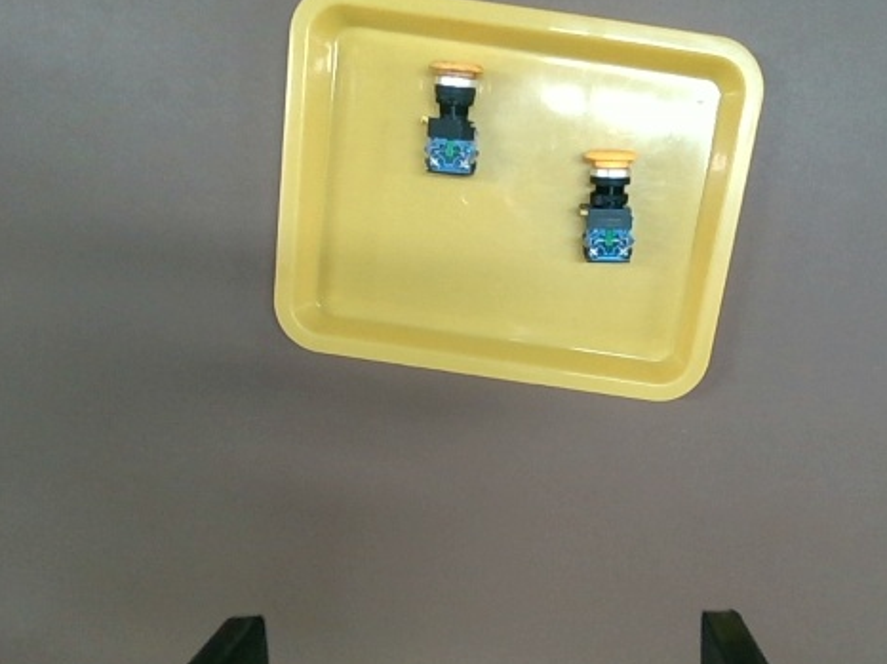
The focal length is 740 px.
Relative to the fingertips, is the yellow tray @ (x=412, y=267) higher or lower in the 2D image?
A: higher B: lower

A

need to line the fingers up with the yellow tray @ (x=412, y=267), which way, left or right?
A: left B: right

A

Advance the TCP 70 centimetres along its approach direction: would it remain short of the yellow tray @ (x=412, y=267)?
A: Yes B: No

B

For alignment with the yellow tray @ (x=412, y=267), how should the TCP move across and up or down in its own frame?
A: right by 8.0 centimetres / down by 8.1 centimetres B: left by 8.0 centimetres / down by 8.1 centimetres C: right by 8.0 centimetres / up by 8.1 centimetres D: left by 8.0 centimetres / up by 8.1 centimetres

D

